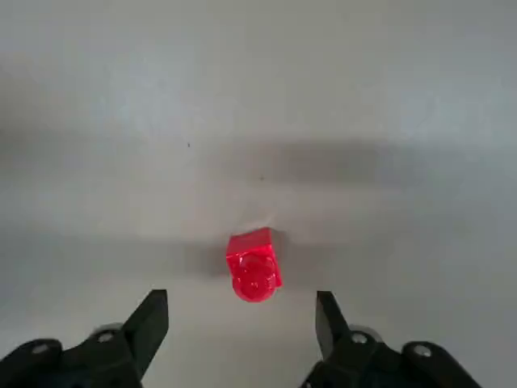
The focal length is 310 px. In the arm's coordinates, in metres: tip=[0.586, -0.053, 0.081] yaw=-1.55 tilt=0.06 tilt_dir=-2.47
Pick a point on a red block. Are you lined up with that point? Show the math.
Red block: pixel (250, 250)
Where the gripper would land: (245, 269)
Offset right in the image: about 0.003 m
Offset up in the image: about 0.009 m
Image right, in the arm's axes = (cos(yaw), sin(yaw)) = (cos(-1.55), sin(-1.55)) = (0.021, -1.000)
Image up, in the arm's axes = (-sin(yaw), cos(yaw)) = (1.000, 0.021)
Move = offset right * image right + offset up * image up = 0.003 * (0.021, -1.000) + 0.009 * (1.000, 0.021) = (0.009, -0.003) m
New position = tip + move = (0.586, -0.053) + (0.009, -0.003) = (0.595, -0.056) m
Length of the move = sqrt(0.009^2 + (-0.003)^2) = 0.009 m
Lined up (within 0.02 m)? 0.009 < 0.02, so yes
